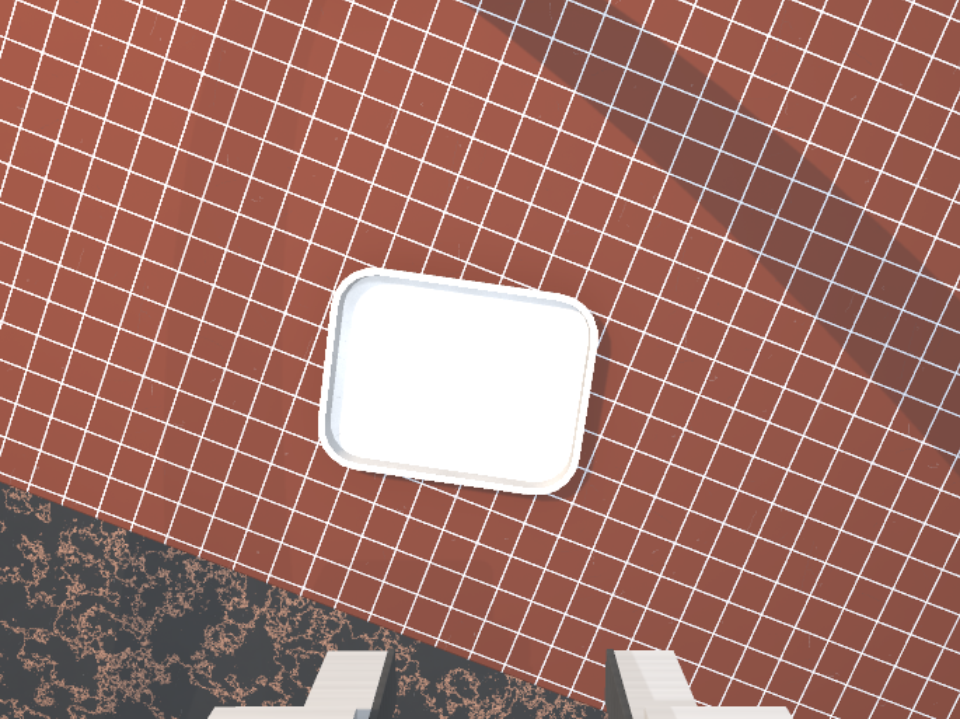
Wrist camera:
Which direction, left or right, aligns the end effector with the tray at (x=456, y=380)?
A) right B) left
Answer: B
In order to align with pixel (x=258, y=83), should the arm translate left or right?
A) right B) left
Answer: B
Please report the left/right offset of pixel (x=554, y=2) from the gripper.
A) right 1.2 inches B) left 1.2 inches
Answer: A
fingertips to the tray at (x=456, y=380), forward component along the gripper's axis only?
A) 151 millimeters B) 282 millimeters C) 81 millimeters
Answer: B
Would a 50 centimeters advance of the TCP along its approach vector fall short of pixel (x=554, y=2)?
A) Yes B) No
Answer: B
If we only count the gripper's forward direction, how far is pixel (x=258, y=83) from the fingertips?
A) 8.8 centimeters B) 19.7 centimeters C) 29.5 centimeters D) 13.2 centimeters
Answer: C
